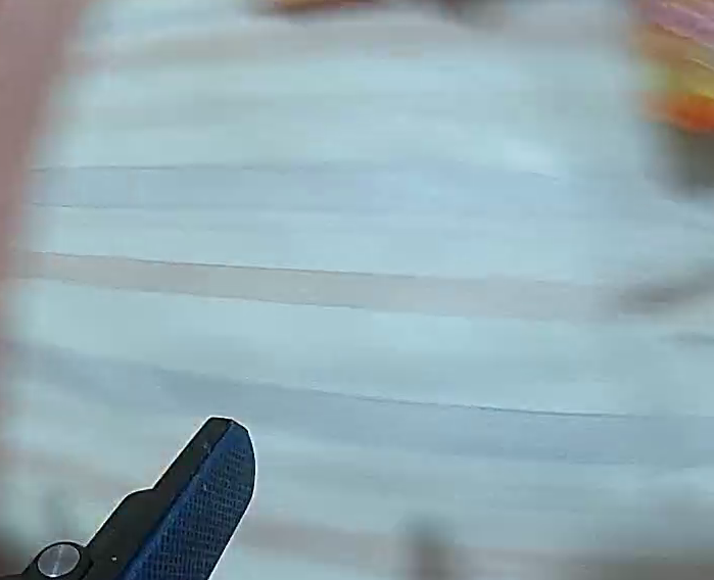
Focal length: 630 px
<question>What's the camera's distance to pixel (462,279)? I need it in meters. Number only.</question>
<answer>0.203</answer>
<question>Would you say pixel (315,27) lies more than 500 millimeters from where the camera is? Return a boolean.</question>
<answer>false</answer>
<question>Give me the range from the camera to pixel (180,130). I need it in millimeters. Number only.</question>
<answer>252</answer>
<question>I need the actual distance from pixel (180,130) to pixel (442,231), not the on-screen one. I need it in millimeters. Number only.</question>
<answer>122</answer>
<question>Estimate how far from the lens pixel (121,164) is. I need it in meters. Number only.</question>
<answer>0.259</answer>
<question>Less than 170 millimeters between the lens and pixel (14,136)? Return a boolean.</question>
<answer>false</answer>
